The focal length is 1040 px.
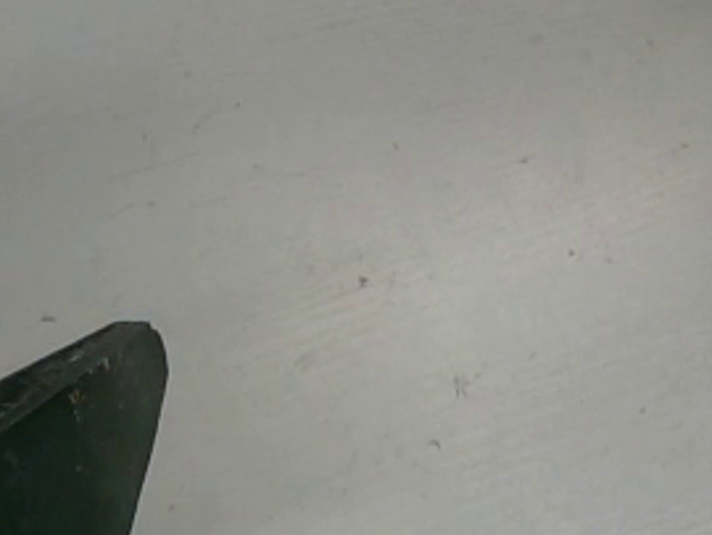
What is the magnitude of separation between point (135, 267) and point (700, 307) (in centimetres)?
18.2

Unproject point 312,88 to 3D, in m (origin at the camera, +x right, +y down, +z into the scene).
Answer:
(-0.014, -0.058, 0.340)

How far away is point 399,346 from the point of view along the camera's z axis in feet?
1.070

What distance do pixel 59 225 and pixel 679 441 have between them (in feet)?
0.674

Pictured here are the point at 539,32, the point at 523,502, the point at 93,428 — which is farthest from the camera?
the point at 539,32

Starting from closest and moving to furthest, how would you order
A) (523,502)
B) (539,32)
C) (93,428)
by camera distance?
(93,428)
(523,502)
(539,32)

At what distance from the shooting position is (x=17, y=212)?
12.81 inches

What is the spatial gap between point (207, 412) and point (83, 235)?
0.066 meters

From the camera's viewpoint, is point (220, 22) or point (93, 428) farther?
point (220, 22)

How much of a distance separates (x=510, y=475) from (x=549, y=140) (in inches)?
4.36

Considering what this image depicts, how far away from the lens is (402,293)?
1.080ft

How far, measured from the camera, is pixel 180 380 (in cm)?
31.9

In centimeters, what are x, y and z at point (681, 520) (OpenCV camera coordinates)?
(10.4, 8.1, 32.2)

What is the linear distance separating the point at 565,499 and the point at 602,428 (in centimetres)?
2.5

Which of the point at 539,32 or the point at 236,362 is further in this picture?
the point at 539,32

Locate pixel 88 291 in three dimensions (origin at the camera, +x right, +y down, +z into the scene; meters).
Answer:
(-0.079, 0.007, 0.322)

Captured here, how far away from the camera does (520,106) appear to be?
13.55 inches

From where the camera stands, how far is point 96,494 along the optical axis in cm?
13.3

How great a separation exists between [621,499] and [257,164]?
0.513 feet

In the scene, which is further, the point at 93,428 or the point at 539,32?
the point at 539,32

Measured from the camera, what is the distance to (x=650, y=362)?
33.1cm

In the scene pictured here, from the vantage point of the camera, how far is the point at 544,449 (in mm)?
323

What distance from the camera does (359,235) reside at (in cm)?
33.2
